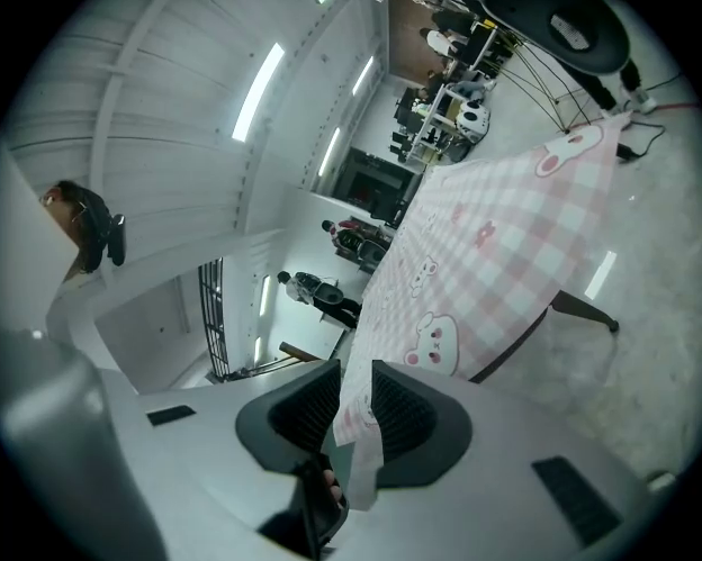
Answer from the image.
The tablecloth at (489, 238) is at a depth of 6 in.
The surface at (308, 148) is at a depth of 122 in.
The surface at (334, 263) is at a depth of 141 in.
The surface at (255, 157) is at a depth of 77 in.
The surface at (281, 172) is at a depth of 110 in.
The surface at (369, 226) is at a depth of 126 in.
